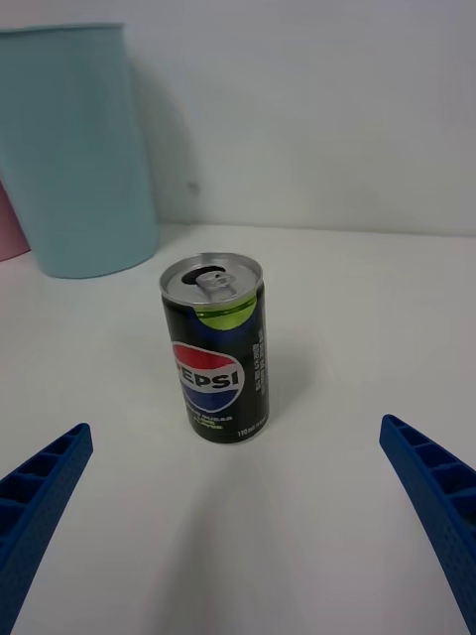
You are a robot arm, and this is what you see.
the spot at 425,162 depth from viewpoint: 40.9 cm
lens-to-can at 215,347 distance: 19.2 cm
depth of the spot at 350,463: 21.5 cm
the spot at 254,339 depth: 20.1 cm
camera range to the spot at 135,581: 17.5 cm
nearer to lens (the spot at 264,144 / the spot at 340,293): the spot at 340,293
